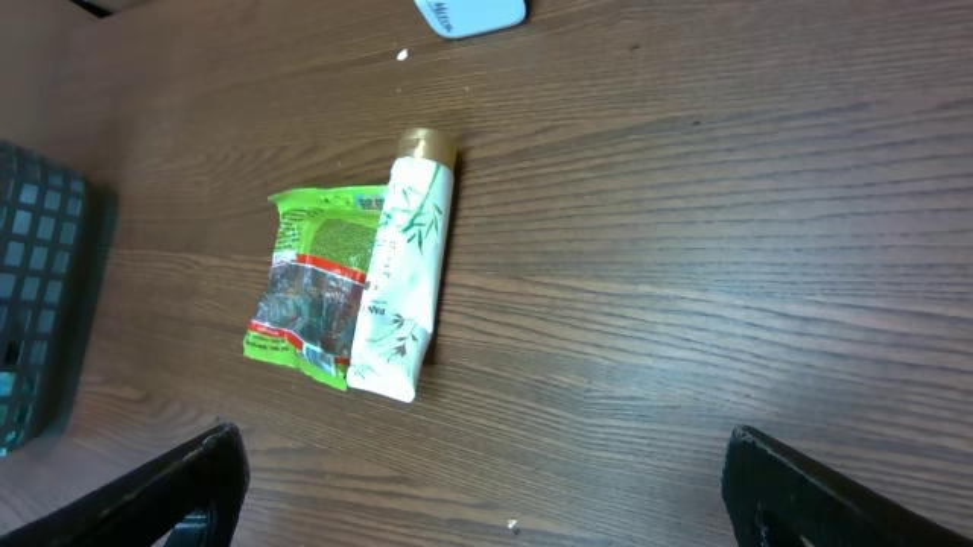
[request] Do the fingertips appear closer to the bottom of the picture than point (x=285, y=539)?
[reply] No.
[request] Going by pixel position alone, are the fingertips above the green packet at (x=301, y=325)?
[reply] No.
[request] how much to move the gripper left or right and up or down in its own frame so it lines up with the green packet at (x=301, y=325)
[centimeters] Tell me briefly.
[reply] You'd move 15.6 centimetres left and 14.7 centimetres down.
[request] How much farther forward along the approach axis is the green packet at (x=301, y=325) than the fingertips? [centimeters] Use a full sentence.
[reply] The along-axis distance from the fingertips to the green packet at (x=301, y=325) works out to 29.2 centimetres.
